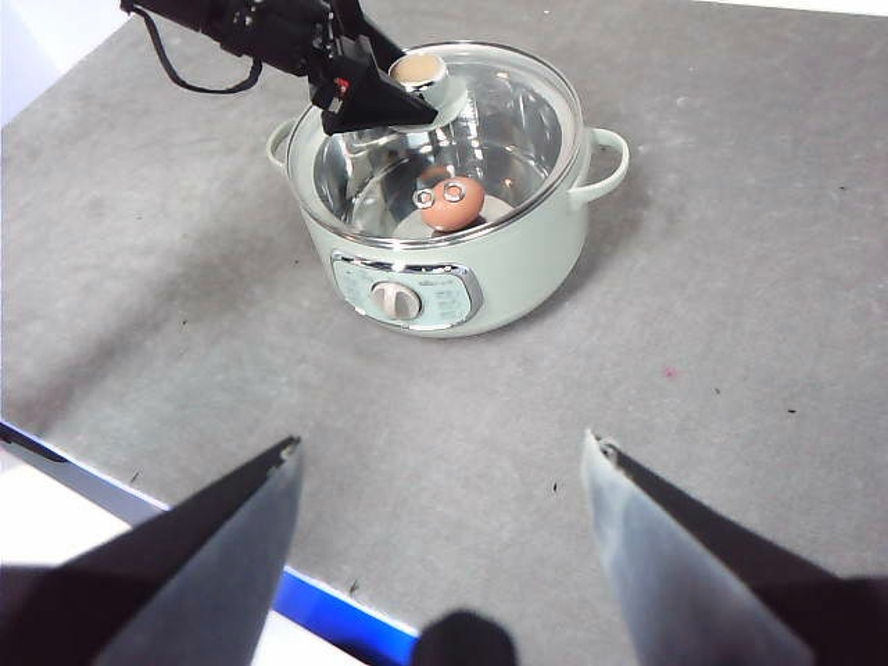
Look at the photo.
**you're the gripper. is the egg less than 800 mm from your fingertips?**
Yes

